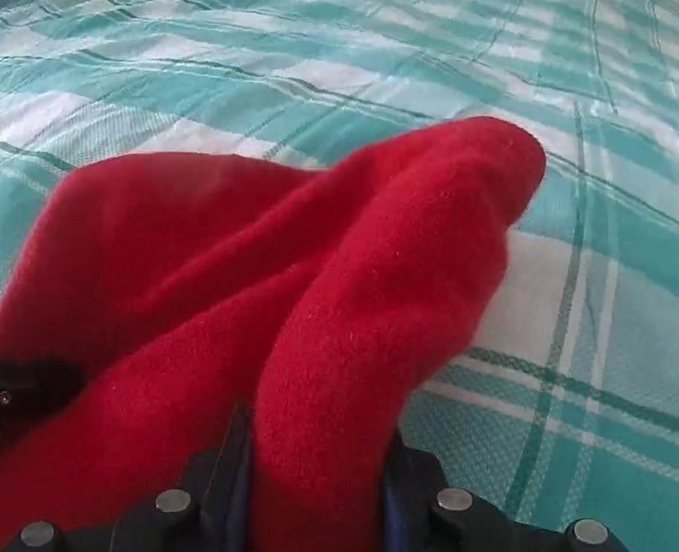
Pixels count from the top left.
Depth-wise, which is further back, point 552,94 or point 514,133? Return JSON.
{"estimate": "point 552,94"}
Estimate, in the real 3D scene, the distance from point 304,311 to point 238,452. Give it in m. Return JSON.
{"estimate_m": 0.040}
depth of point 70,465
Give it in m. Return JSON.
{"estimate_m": 0.105}
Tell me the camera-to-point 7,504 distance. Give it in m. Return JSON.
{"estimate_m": 0.093}
